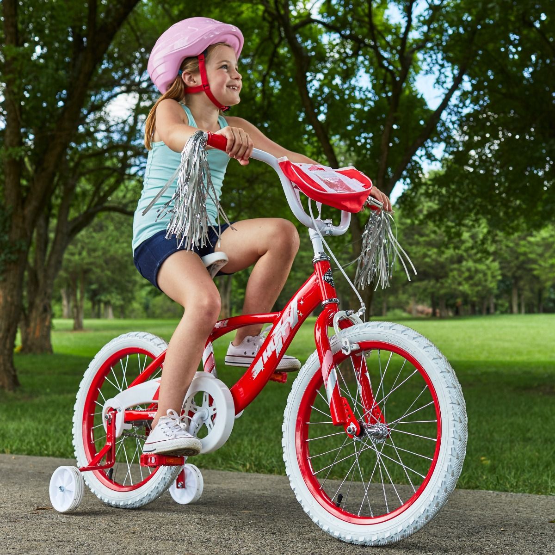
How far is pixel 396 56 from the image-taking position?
44.0 ft

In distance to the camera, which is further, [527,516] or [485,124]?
[485,124]

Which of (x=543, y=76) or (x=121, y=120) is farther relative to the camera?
(x=121, y=120)

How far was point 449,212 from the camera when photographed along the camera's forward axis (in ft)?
46.2

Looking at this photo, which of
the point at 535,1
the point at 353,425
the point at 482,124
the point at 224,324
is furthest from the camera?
the point at 482,124

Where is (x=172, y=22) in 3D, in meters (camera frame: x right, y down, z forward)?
(-2.00, -4.83, 13.48)

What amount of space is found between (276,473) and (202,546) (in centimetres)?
233

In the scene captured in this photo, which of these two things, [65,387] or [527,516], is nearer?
[527,516]

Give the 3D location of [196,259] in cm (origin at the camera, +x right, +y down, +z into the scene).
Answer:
(-35, -8, 310)

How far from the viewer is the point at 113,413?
3494 mm

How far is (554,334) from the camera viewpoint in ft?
114

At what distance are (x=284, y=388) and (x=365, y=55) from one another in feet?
20.4

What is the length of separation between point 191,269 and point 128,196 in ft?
78.0

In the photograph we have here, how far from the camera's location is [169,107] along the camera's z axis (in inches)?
122

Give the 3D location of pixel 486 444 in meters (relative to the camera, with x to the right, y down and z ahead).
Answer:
(1.91, 1.52, 6.48)

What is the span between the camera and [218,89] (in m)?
3.18

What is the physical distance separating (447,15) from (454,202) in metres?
4.07

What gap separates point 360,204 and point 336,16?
1025 centimetres

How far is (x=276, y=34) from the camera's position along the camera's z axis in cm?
1369

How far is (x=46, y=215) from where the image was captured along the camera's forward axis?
19.0 meters

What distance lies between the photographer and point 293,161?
330 centimetres

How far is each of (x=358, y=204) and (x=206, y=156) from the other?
0.63m

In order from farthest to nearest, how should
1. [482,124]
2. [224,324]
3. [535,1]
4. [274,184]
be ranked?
[274,184] > [482,124] > [535,1] > [224,324]
